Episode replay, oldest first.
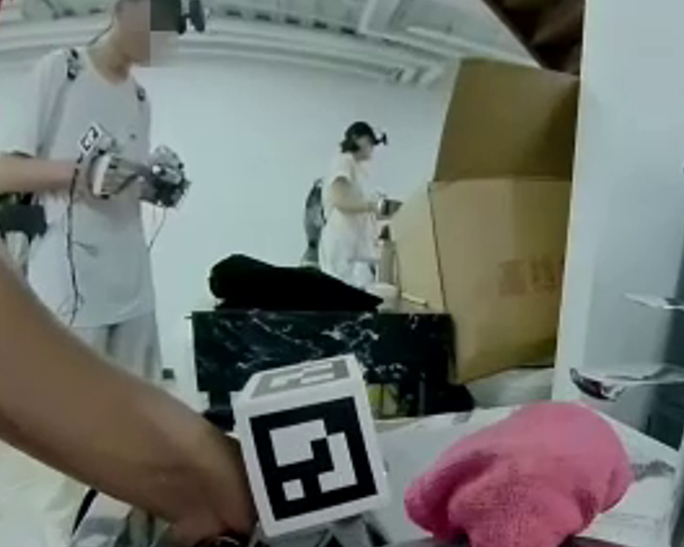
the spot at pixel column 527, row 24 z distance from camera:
2.1 m
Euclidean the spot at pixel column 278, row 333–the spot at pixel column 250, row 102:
3.0 m
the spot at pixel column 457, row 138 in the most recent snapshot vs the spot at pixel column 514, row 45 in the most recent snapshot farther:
the spot at pixel column 514, row 45 in the most recent snapshot
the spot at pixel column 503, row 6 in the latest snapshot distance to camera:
2.1 m
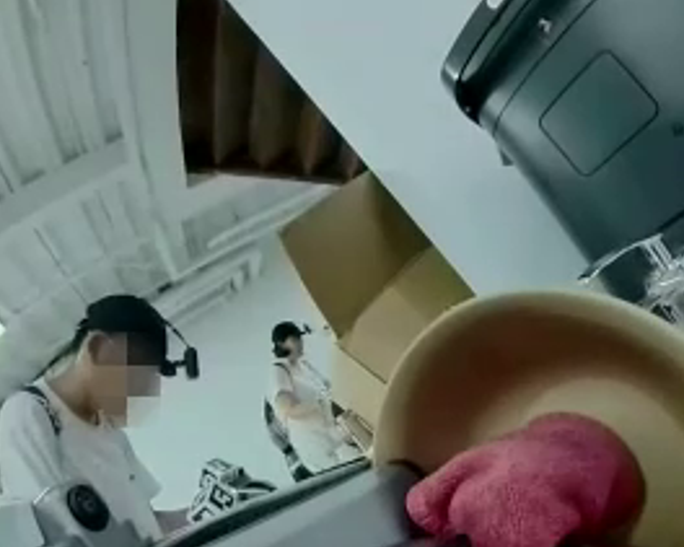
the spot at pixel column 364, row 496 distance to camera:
0.1 m
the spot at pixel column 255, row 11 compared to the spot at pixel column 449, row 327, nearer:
the spot at pixel column 449, row 327
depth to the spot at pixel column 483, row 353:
0.1 m
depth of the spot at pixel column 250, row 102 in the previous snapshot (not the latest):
3.3 m
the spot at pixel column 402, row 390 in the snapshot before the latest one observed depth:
0.8 m
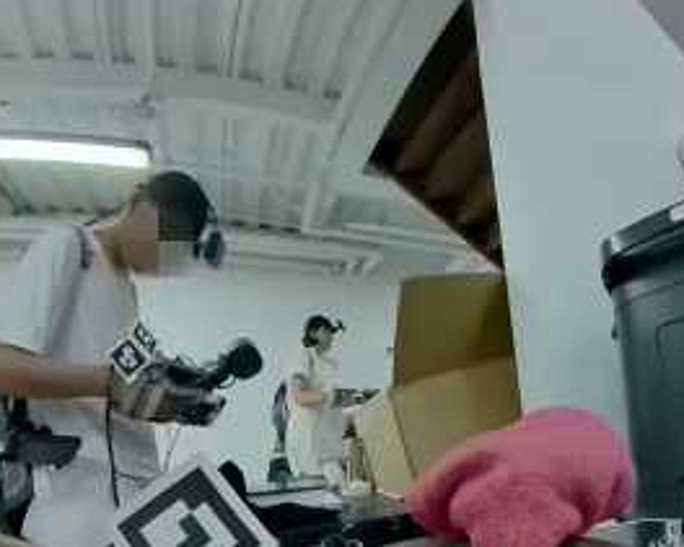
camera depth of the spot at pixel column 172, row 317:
3.4 m
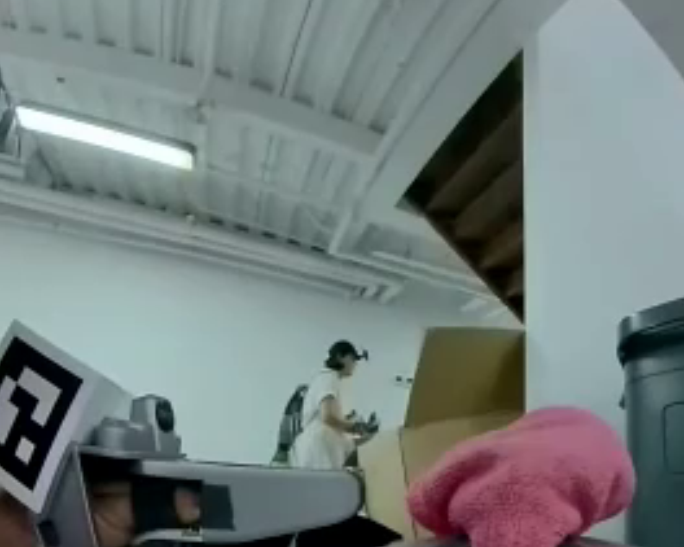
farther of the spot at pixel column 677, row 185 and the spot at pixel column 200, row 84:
the spot at pixel column 200, row 84
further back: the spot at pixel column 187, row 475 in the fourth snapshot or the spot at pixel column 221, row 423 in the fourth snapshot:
the spot at pixel column 221, row 423 in the fourth snapshot
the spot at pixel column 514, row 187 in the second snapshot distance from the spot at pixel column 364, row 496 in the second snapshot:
0.9 m
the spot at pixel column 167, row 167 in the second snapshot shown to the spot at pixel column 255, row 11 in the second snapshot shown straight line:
1.4 m
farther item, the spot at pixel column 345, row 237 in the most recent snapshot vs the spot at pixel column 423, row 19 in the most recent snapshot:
the spot at pixel column 345, row 237 in the most recent snapshot
